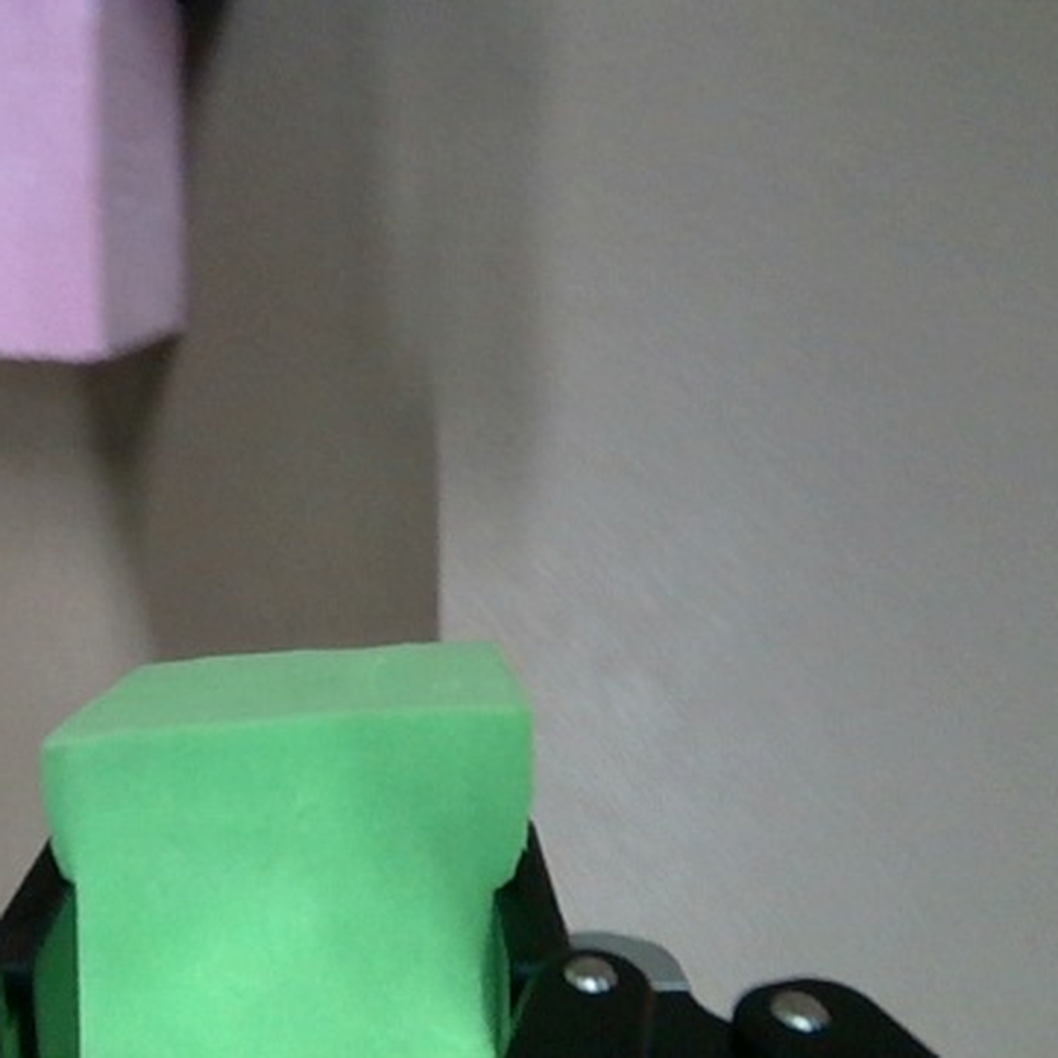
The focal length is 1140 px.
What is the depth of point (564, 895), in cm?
25.1
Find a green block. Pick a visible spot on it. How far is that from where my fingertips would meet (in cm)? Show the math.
Where the fingertips would meet: pixel (295, 871), depth ~ 16.4 cm
Green block: pixel (288, 833), depth ~ 13.5 cm
Forward = object depth - fingertip depth = 13.5 - 16.4 = -2.9 cm
Right of the fingertips ~ 0.1 cm
Down from the fingertips ~ -1.5 cm
Total distance = sqrt(forward**2 + right**2 + down**2) = sqrt((-2.9)**2 + 0.1**2 + (-1.5)**2) = 3.3 cm
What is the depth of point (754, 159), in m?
0.222
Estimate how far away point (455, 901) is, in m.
0.135
